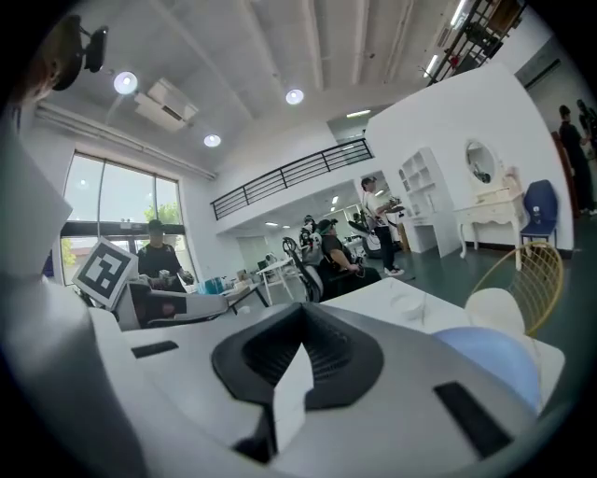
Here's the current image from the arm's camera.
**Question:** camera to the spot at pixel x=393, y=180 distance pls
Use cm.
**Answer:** 323.5

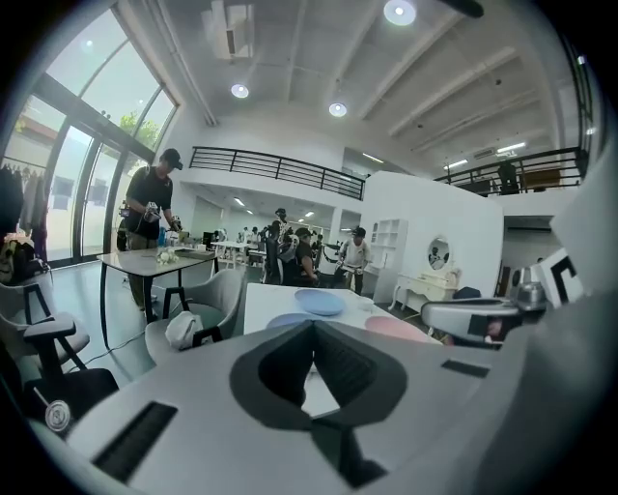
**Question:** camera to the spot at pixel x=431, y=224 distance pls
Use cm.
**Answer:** 221.3

